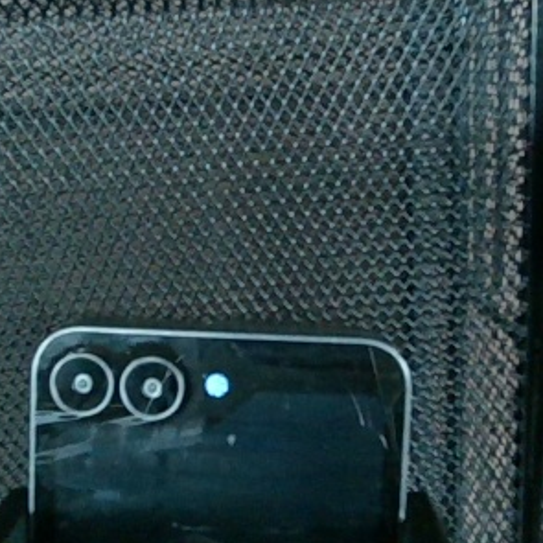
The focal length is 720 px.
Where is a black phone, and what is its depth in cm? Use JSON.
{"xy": [219, 473], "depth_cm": 13.7}
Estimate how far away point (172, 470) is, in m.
0.14
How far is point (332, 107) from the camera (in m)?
0.27
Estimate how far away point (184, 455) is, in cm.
13.6
